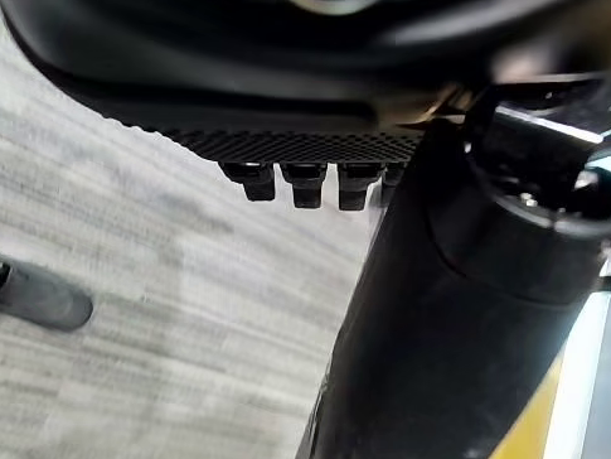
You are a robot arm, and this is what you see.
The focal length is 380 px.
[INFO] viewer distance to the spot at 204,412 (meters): 0.611
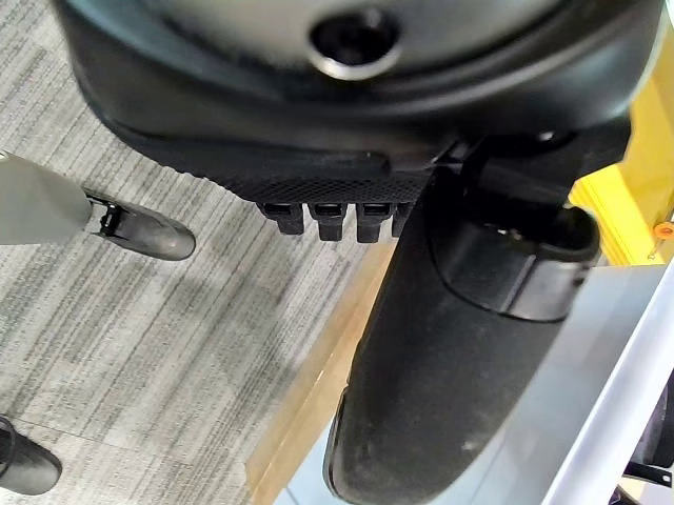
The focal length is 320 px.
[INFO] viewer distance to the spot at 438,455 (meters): 0.082
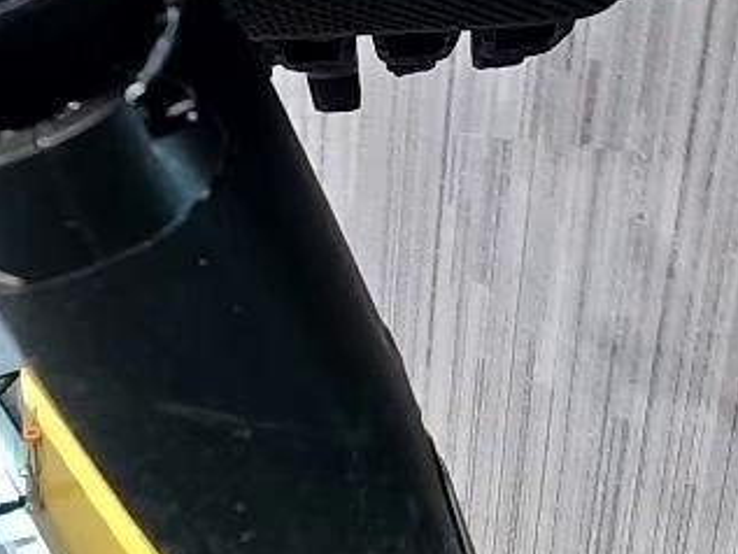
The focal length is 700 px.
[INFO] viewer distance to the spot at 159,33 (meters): 0.062
